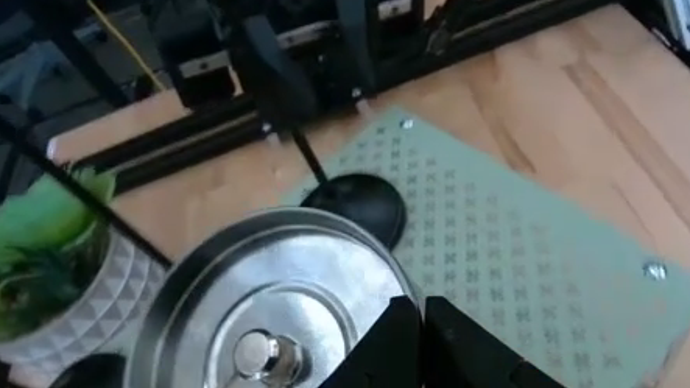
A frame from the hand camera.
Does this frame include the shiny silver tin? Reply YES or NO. YES
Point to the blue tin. I can't tell, because I don't see any blue tin.
